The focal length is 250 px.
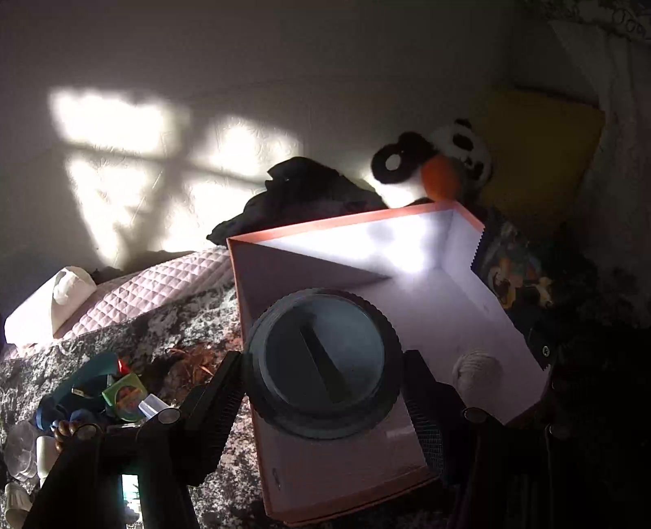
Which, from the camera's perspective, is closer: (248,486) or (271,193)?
(248,486)

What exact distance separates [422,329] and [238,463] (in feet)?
0.94

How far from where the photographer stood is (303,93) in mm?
534

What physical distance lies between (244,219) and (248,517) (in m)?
0.52

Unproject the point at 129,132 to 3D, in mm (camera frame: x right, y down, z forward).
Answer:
(-389, -281, 446)

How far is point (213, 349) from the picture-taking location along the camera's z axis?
14.84 inches

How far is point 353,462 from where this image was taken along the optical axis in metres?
0.26

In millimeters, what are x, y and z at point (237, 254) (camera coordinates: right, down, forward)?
(-108, -24, 354)

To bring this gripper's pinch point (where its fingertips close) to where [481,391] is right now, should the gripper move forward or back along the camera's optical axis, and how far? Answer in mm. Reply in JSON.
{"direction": "forward", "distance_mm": 141}

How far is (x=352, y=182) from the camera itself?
2.274ft

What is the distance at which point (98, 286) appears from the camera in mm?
503

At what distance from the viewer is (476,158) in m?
0.55

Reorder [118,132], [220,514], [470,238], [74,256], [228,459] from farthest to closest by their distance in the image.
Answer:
[74,256]
[118,132]
[470,238]
[228,459]
[220,514]

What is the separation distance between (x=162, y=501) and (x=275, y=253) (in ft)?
1.11

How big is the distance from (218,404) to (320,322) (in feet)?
0.15

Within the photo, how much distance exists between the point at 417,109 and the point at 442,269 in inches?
16.80

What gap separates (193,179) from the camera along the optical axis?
0.56 meters

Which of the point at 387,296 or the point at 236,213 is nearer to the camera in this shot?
the point at 387,296

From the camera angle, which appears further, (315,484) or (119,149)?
(119,149)

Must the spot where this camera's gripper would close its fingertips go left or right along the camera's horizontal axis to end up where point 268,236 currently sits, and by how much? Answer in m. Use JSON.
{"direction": "left", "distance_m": 0.068}

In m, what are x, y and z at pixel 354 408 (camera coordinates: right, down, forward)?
(0.009, 0.044, 0.088)

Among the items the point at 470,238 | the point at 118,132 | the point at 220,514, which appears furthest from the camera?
the point at 118,132

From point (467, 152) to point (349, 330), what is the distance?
1.959 ft

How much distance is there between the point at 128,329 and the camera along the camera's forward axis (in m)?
0.41

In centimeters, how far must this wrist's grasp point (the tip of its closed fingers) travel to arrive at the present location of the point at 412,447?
21.5

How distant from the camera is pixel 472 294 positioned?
0.42 metres

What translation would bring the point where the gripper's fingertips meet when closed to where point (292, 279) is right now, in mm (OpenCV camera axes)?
(-44, -27, 278)
